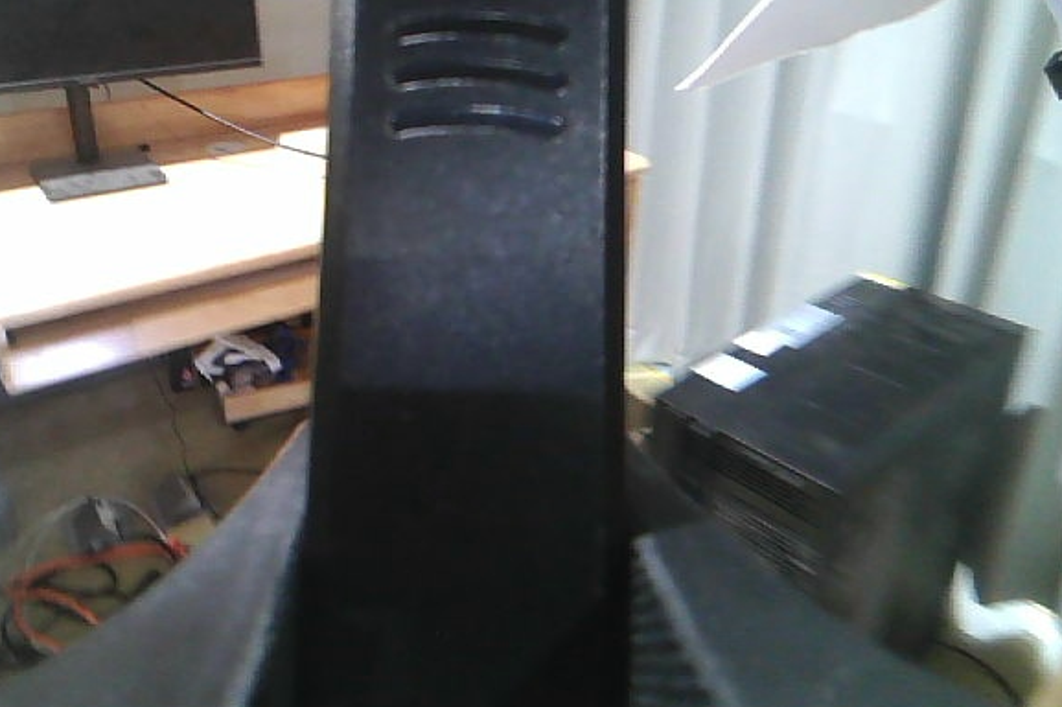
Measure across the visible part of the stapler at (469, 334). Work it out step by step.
True size ≈ 3.3 cm
Edges: (319, 333), (623, 337)
Size in the image = √((623 - 319)² + (337 - 333)²) = 304 px
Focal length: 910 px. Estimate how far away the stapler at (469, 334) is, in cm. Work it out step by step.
Depth = focal length · true size / size in the image = 910 · 3.3 / 304 = 9.9 cm
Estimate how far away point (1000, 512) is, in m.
1.331
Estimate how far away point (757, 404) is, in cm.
105.6
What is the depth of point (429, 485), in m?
0.095
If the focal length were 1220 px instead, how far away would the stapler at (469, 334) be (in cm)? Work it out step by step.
Depth = focal length · true size / size in the image = 1220 · 3.3 / 304 = 13.2 cm
